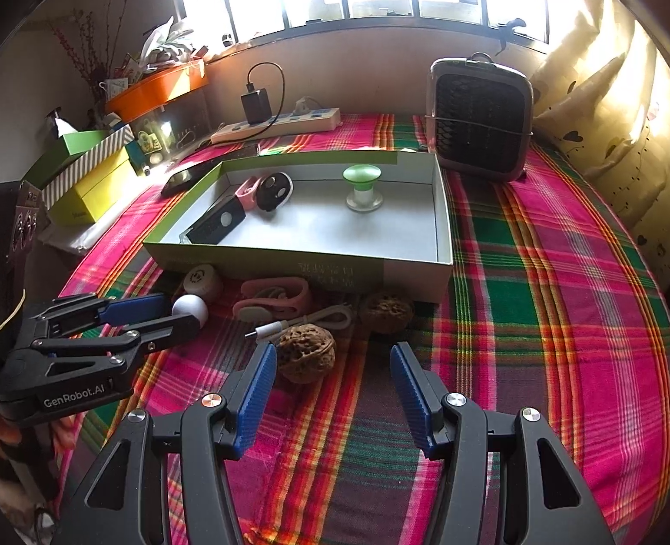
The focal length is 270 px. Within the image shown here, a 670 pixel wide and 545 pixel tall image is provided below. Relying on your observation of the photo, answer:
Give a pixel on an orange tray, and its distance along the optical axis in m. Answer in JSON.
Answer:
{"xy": [155, 90], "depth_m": 0.365}

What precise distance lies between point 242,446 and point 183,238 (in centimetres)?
18.0

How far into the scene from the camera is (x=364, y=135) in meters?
0.377

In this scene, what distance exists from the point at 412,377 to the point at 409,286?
0.069m

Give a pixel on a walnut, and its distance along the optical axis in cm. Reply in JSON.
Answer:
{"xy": [304, 354], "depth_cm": 12.0}

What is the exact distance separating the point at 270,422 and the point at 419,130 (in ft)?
1.434

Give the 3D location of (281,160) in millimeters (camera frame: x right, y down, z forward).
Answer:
(-56, -119, 262)

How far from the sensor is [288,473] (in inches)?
3.95

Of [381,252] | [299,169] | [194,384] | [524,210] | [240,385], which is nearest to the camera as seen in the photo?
[240,385]

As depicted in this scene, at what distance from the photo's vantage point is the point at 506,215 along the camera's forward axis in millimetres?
208

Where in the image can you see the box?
[444, 232]

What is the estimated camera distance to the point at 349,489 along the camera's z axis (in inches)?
3.66

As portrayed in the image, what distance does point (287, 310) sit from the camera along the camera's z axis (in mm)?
157

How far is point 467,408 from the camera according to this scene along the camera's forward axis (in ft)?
0.225

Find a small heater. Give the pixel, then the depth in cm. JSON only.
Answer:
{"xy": [481, 123], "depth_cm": 20.8}

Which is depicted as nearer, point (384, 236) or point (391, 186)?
point (384, 236)

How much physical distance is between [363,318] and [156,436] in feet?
0.365

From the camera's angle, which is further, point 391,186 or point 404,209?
point 391,186

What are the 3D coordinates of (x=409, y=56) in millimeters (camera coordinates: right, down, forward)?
(146, -419, 378)

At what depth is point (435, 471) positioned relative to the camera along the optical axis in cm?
9.3

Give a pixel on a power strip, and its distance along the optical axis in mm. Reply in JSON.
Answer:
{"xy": [276, 121], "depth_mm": 424}

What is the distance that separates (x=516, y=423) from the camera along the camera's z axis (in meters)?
0.060
